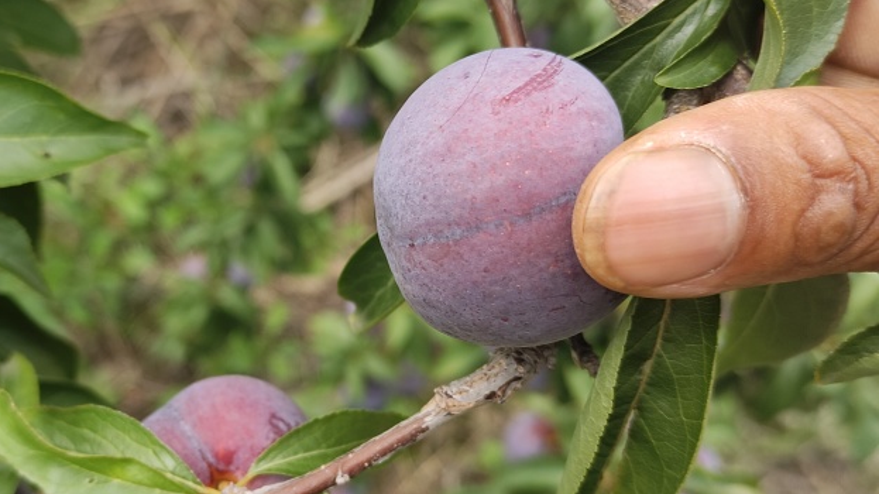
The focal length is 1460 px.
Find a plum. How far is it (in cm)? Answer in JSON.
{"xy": [494, 195], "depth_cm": 19.9}
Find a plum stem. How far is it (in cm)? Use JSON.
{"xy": [342, 467], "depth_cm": 22.0}
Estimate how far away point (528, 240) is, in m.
0.20
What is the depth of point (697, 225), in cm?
19.7
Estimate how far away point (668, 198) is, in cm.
19.3
